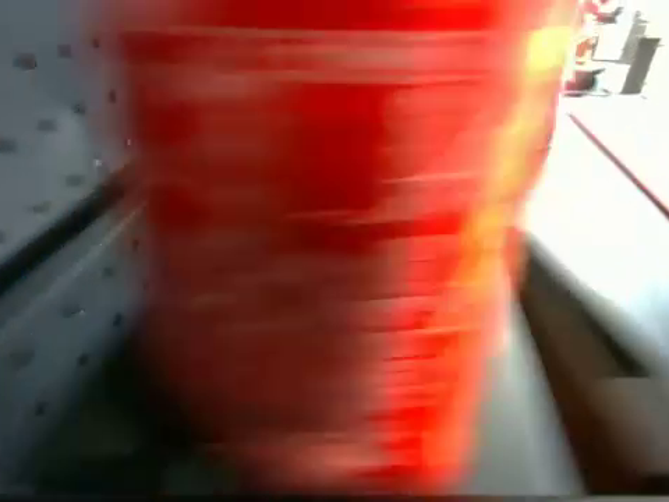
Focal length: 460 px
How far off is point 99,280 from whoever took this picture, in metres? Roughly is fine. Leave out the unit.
0.20
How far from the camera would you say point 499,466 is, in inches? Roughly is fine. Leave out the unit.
6
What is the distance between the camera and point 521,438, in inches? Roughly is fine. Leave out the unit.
7
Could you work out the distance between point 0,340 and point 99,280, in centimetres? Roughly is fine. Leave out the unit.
5
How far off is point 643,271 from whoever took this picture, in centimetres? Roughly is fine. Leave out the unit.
25
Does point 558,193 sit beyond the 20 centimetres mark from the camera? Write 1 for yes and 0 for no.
1
